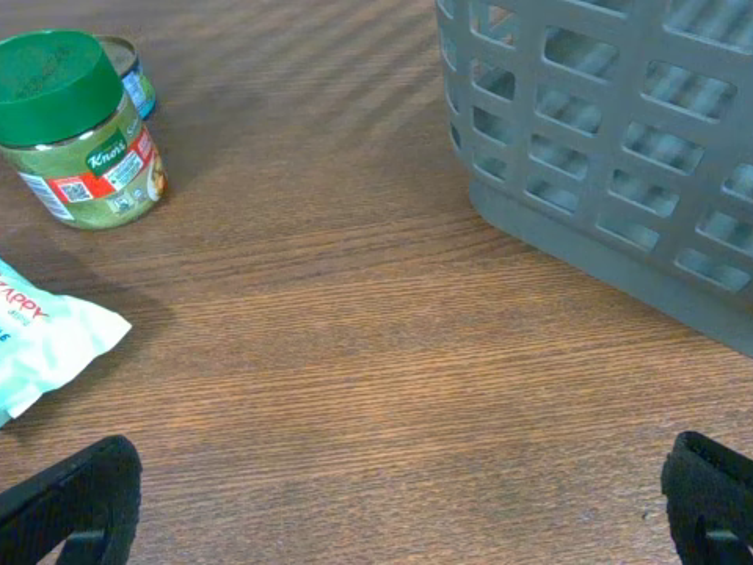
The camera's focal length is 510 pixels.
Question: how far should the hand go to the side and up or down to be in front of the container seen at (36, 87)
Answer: The move is 0.175 meters left and 0.051 meters up.

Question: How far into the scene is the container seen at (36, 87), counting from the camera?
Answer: The container seen at (36, 87) sits about 0.231 meters away.

